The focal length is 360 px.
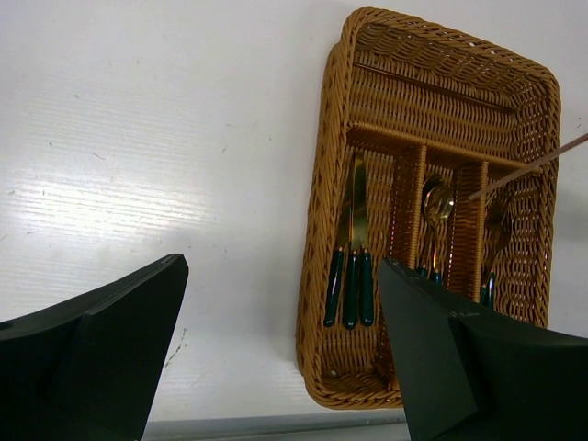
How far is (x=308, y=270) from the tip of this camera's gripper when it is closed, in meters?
0.22

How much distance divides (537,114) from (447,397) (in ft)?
1.59

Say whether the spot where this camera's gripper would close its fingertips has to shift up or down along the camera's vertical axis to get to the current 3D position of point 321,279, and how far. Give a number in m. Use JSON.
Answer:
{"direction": "down", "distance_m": 0.034}

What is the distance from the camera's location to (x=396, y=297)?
0.12 m

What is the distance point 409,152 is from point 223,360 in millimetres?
292

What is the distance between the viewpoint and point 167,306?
0.432 feet

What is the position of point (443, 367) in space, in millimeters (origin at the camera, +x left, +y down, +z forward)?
(-36, 34, 86)

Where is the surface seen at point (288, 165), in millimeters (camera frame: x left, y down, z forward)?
(5, -62, 386)

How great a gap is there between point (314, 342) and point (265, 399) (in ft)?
0.33

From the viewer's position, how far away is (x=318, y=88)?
0.40 m

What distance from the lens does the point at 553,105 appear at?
429 mm

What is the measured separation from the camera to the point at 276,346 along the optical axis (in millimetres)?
377

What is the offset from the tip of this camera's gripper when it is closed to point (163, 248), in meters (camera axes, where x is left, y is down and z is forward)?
(0.118, 0.007, 0.196)

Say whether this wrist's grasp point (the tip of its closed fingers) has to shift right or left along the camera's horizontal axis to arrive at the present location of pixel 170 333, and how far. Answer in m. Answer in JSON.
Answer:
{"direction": "left", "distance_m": 0.040}

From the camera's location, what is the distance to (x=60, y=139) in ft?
1.05

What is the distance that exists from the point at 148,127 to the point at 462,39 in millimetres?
345

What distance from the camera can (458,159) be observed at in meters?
0.40

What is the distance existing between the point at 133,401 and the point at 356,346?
0.33m

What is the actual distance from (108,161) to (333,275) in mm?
246

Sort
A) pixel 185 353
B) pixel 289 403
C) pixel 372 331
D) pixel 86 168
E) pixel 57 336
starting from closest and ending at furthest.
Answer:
1. pixel 57 336
2. pixel 86 168
3. pixel 185 353
4. pixel 289 403
5. pixel 372 331

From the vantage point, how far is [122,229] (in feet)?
1.10

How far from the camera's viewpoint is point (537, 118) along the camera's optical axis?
1.462ft

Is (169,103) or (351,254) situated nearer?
(169,103)

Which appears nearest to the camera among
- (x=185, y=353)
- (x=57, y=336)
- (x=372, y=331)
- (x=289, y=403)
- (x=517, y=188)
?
(x=57, y=336)

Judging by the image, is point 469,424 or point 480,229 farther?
point 480,229

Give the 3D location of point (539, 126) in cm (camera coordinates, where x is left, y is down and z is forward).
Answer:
(-30.3, -12.0, 44.1)

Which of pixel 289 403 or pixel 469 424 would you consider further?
pixel 289 403
